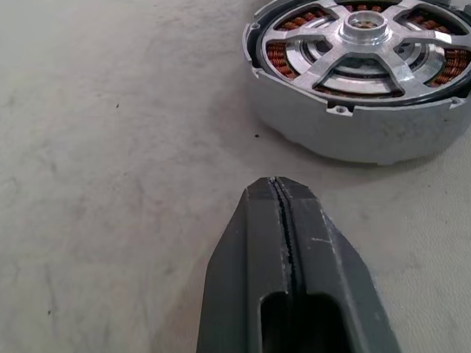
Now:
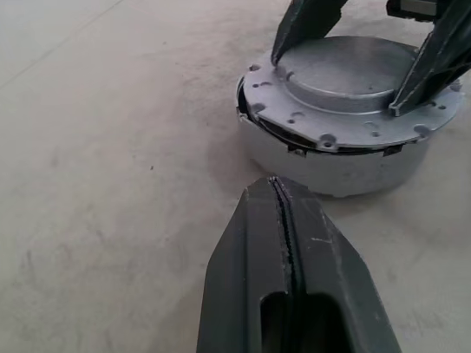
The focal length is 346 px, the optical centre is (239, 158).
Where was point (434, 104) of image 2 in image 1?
moved
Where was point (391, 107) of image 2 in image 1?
moved
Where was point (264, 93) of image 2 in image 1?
moved
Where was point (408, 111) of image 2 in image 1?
moved
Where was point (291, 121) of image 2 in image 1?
moved
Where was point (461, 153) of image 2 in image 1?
hidden
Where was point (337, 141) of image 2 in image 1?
moved
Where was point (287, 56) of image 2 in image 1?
moved
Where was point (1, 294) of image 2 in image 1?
out of view
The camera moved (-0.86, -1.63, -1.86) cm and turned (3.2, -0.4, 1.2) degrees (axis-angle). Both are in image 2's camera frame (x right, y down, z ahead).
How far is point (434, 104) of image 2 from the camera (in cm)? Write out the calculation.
Match in image 1: it moved, so can't triangulate
Estimated depth ≈ 12.9 cm
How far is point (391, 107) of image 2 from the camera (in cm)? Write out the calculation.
Match in image 1: it moved, so can't triangulate
Estimated depth ≈ 12.2 cm
